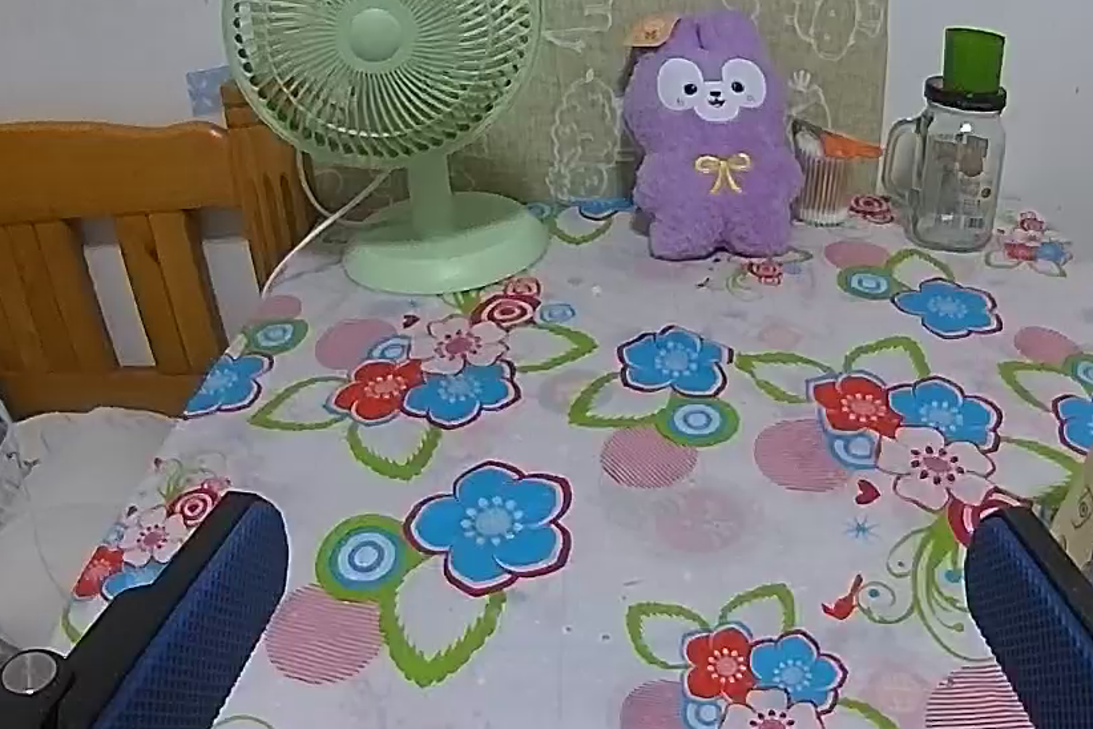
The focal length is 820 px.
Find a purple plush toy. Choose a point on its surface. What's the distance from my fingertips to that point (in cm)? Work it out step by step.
Where the fingertips would meet: at (619, 478), depth: about 13.1 cm
Purple plush toy: at (720, 173), depth: about 64.2 cm
Ahead = object depth - fingertip depth = 64.2 - 13.1 = 51.1 cm
Right of the fingertips: about 7.8 cm
Down from the fingertips: about -10.7 cm
Total distance = sqrt(ahead^2 + right^2 + down^2) = sqrt(51.1^2 + 7.8^2 + (-10.7)^2) = 52.8 cm
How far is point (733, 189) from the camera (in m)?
0.64
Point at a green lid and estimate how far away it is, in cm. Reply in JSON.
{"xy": [971, 53], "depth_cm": 60.7}
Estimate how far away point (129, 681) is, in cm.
6.4
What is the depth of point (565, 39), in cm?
72.4
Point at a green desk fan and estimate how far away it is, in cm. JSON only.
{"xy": [380, 5], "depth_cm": 47.9}
